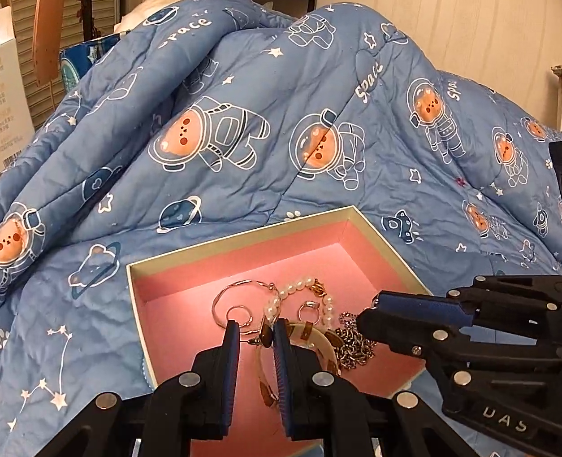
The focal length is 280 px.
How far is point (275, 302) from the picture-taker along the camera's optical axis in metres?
0.210

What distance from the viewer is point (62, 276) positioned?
188 mm

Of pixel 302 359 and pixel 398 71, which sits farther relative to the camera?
pixel 398 71

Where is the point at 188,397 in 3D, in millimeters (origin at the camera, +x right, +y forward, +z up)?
(-26, 64, -48)

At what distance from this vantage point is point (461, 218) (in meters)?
0.345

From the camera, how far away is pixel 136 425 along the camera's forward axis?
5.4 centimetres

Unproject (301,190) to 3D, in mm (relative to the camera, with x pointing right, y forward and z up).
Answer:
(22, 299, 42)

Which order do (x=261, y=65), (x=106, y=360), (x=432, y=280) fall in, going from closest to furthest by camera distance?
(x=106, y=360) → (x=261, y=65) → (x=432, y=280)

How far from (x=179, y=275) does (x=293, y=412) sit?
0.154 metres

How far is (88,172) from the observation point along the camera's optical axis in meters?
0.203

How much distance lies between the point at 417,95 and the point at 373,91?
72 mm

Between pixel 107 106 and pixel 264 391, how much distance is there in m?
0.273

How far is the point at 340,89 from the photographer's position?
277mm

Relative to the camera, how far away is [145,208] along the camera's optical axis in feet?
0.806

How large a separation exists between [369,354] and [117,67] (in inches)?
16.42

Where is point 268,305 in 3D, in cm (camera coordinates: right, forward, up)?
(-0.9, 20.9, -6.0)

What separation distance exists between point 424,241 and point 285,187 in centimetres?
18.1

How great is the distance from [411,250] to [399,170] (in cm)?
11.8

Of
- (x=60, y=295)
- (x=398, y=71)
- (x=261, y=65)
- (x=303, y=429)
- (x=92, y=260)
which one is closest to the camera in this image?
(x=303, y=429)

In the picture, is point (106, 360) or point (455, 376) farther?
point (106, 360)

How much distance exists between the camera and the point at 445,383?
0.077 m

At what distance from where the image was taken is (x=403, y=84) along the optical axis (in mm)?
311

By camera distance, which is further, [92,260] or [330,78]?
[330,78]
